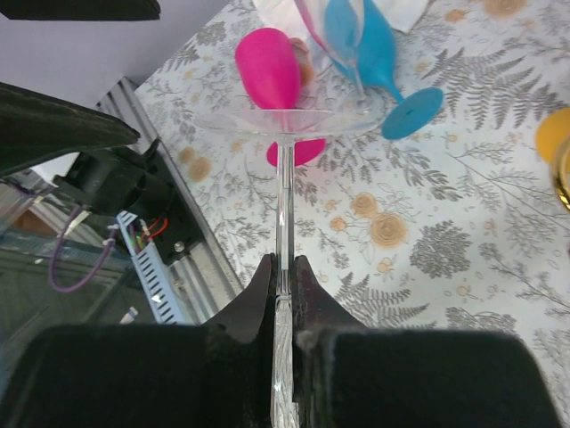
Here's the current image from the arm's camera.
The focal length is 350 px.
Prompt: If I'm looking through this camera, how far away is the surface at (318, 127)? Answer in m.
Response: About 0.124 metres

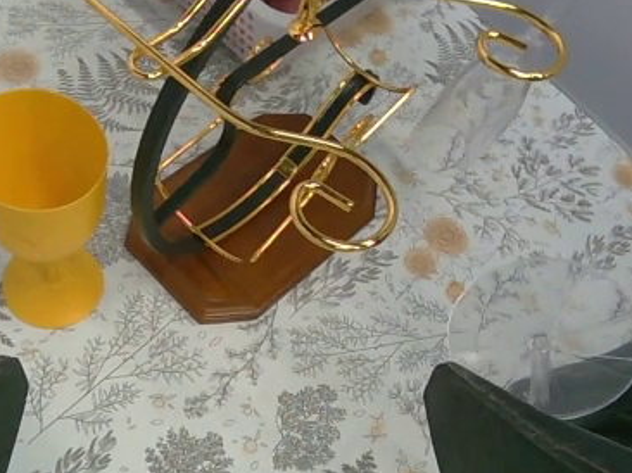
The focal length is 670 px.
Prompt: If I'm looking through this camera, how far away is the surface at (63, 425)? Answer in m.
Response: About 0.436 metres

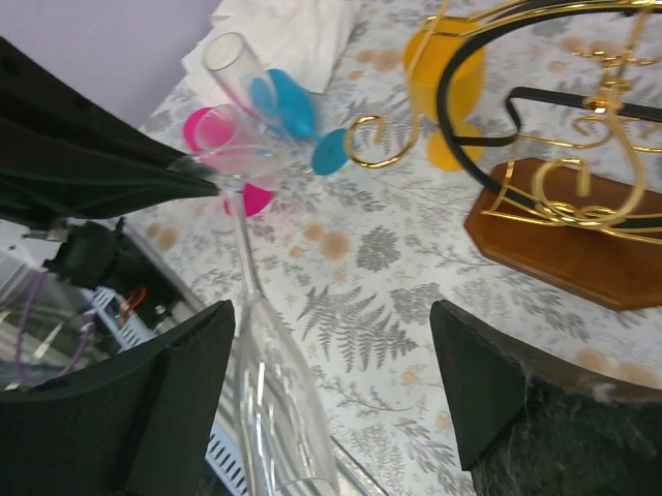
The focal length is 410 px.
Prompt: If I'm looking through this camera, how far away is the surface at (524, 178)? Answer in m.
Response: About 0.475 metres

